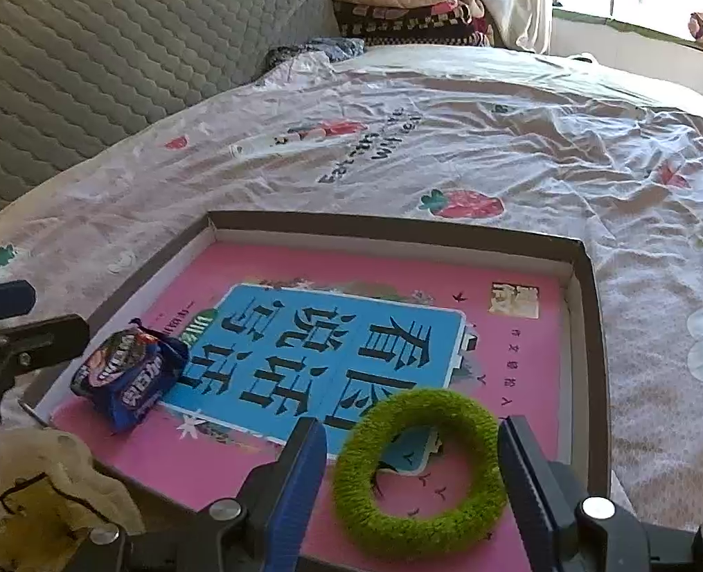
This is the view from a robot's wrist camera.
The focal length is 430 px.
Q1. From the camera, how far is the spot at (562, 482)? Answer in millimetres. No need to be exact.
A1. The picture puts the spot at (562, 482) at a depth of 76 mm.

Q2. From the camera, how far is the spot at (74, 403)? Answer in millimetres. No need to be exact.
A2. The picture puts the spot at (74, 403) at a depth of 223 mm.

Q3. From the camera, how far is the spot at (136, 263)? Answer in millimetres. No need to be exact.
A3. The picture puts the spot at (136, 263) at a depth of 343 mm.

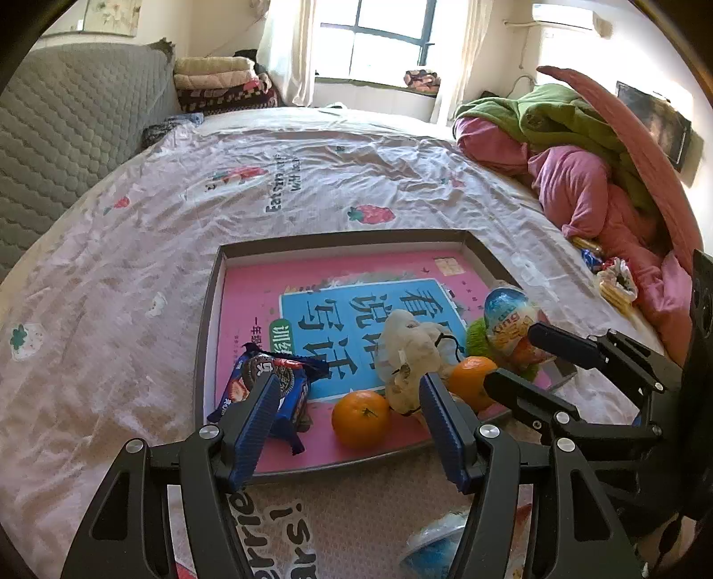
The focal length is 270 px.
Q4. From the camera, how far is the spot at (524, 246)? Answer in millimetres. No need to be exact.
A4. The picture puts the spot at (524, 246) at a depth of 400 mm.

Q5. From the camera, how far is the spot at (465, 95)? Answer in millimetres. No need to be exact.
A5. The picture puts the spot at (465, 95) at a depth of 2084 mm.

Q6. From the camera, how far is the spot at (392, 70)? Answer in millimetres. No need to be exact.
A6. The picture puts the spot at (392, 70) at a depth of 1978 mm.

